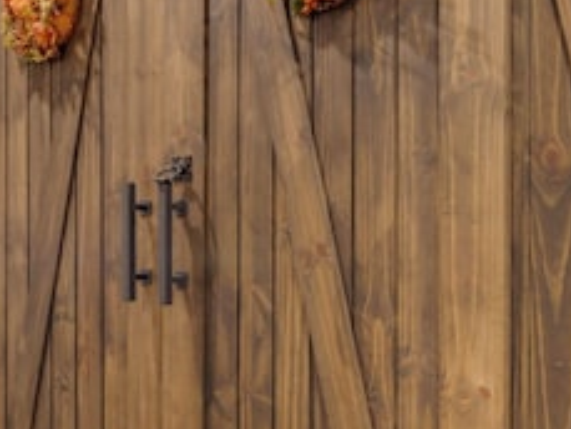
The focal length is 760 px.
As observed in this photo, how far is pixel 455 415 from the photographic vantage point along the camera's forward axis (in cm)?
154

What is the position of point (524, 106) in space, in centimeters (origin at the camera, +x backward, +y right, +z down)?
(-151, 49, -22)

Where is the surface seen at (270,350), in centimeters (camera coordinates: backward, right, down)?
(-185, -3, 33)

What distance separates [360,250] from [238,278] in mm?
359

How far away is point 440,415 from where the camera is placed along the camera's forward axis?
1563mm

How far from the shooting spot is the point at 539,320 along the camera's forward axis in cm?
147

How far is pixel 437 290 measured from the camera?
1588 mm

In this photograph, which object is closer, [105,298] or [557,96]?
[557,96]

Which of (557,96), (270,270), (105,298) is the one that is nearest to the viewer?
(557,96)

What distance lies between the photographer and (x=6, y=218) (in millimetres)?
2569

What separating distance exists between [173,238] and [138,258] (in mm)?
144

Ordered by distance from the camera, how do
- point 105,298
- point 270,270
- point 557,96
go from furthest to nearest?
point 105,298, point 270,270, point 557,96

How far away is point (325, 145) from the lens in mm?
1790

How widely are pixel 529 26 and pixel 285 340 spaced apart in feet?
2.93

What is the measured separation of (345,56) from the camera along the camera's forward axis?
69.5 inches

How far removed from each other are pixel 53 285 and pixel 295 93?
105 centimetres

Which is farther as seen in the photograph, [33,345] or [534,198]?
[33,345]

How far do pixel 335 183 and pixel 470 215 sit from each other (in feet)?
1.17

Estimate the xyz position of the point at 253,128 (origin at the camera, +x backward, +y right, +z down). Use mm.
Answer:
(-1912, -71, -207)

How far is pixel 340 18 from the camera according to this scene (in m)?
1.78

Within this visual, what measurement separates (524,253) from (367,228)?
0.37 meters

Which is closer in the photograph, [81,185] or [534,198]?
[534,198]

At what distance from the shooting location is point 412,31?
166 centimetres
